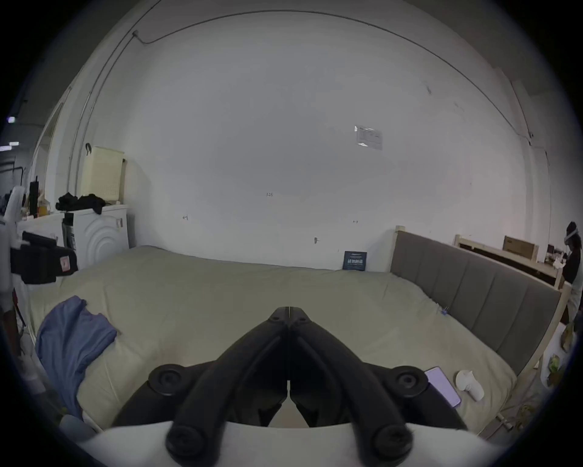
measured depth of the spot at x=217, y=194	44.0 inches.
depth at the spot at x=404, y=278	35.9 inches.
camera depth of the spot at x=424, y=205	44.7 inches.
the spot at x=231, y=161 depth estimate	42.6 inches.
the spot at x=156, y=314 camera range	17.5 inches.
